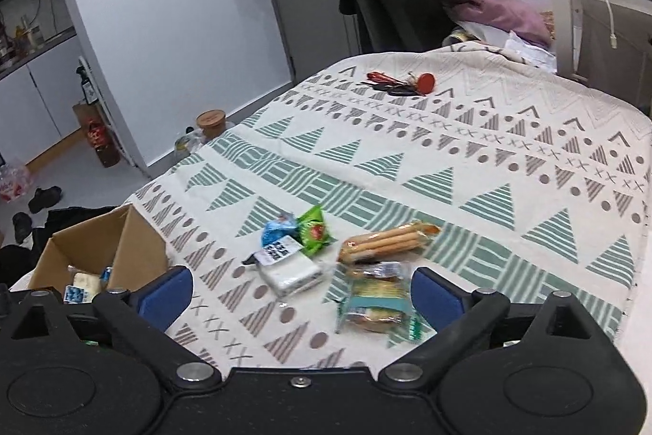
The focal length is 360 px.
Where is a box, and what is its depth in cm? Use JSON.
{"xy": [141, 261], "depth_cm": 36.0}
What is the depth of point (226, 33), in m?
1.57
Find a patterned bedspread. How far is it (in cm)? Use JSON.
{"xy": [529, 167], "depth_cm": 39.8}
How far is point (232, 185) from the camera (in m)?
0.55
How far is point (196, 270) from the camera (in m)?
0.42
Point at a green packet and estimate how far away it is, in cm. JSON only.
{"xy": [313, 231], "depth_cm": 39.6}
